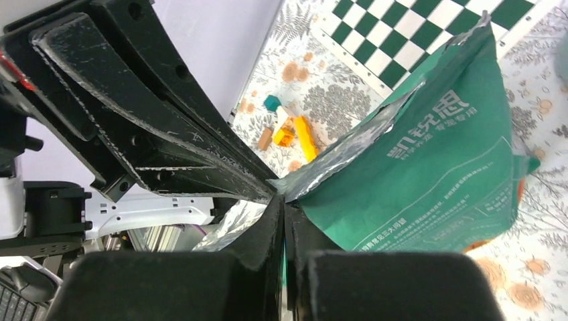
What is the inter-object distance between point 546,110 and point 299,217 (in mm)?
399

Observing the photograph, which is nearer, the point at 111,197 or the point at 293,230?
the point at 293,230

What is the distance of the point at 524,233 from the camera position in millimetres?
348

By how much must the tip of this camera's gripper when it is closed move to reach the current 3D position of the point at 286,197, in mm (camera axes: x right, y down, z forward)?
(1, -3, -14)

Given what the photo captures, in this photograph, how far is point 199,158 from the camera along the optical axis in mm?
153

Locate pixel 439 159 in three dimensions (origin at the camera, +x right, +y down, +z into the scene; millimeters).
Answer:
(77, -2, 146)

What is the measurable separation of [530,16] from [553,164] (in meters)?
0.191

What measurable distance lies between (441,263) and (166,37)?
152mm

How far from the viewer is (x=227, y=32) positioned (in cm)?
73.1

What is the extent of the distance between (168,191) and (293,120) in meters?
0.449

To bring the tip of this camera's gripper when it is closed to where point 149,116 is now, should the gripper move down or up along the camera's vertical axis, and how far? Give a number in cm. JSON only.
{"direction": "up", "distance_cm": 4.0}

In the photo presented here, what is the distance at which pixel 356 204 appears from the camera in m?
0.152

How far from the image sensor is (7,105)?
19.3 centimetres

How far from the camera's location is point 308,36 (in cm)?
61.8

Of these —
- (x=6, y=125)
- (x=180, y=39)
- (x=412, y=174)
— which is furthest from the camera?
(x=180, y=39)

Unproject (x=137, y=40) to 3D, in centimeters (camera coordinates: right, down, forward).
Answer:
(-6.8, -5.6, 13.1)

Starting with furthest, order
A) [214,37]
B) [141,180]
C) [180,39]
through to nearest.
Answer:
[214,37] > [180,39] > [141,180]

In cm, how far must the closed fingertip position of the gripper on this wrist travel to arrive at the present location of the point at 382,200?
5.2

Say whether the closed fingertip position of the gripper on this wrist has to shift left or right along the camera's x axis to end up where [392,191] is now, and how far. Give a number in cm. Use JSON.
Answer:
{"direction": "right", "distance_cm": 5.6}

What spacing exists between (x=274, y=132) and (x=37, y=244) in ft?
1.406

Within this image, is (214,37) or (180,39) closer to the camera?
(180,39)

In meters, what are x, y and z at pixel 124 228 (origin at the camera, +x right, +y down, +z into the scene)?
(-0.253, 0.101, 0.448)

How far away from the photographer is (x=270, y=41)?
2.304 feet

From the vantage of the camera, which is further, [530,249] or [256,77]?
[256,77]

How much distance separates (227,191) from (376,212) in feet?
0.275

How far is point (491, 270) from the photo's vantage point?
36.6cm

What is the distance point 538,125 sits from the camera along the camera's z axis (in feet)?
1.146
